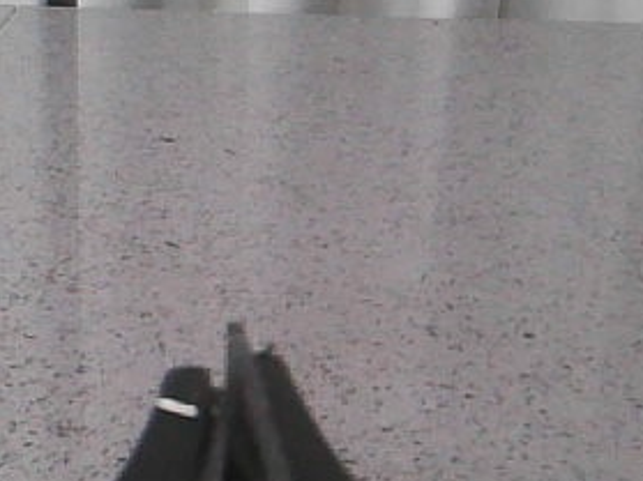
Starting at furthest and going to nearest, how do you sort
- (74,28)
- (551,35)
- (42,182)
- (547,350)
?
(551,35)
(74,28)
(42,182)
(547,350)

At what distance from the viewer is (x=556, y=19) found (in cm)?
75.7

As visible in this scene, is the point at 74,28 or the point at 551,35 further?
the point at 551,35

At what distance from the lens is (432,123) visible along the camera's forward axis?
1.782 feet

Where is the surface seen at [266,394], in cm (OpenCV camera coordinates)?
(-0.5, 1.4, 10.5)

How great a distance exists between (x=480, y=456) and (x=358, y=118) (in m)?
0.266

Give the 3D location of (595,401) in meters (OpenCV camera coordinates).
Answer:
(0.075, 0.044, 0.328)

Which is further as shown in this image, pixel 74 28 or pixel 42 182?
pixel 74 28

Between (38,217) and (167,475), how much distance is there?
1.111ft

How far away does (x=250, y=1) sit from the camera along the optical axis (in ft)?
2.369

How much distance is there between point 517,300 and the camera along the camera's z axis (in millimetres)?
380

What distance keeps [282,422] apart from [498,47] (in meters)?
0.604

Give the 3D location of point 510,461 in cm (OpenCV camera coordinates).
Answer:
(4.7, 5.5, 29.9)

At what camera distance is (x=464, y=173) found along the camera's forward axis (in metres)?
0.482

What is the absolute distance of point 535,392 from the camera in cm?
33.1

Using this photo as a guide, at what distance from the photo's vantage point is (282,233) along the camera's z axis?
414 millimetres

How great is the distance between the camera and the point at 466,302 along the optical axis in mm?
376

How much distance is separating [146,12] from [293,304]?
0.404 metres

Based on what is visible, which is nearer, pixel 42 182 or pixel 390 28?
pixel 42 182

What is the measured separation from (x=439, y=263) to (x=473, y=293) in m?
0.022

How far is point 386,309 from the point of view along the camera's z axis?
1.209 ft

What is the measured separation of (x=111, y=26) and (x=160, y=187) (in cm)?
26.1

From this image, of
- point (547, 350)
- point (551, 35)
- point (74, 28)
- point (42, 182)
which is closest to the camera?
point (547, 350)
